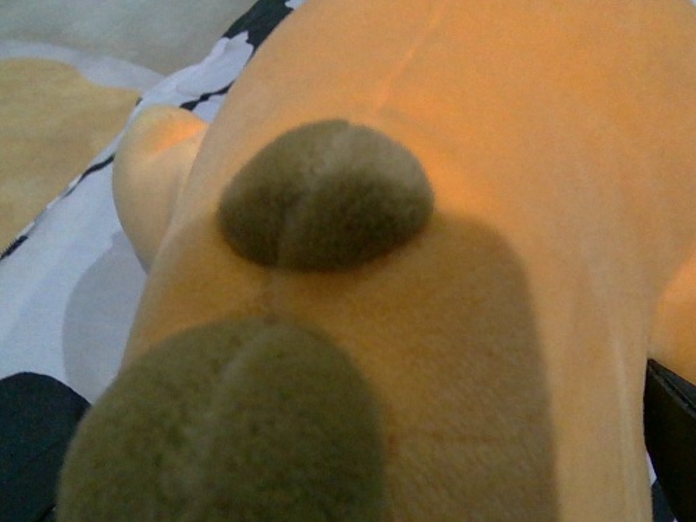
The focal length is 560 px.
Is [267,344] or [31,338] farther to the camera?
[31,338]

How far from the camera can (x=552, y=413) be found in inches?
2.54

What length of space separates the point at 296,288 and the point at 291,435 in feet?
0.06

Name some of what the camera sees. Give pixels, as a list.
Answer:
- orange plush animal [509, 129]

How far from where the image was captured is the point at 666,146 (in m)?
0.10

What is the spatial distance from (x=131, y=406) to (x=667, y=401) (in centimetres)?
8.0

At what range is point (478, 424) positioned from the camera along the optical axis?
0.199 ft

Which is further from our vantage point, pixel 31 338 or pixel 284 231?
pixel 31 338

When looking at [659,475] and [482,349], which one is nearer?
[482,349]

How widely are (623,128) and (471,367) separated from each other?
6.0 centimetres

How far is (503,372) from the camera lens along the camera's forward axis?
0.206 ft

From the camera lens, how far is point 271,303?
67 mm

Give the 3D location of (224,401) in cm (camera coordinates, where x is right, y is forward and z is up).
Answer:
(-1.3, 6.0, -1.5)

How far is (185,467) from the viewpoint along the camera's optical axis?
0.183 ft

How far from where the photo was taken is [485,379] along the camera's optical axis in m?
0.06

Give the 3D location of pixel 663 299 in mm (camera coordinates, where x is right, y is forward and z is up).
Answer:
(57, 99, -7)

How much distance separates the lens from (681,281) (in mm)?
100
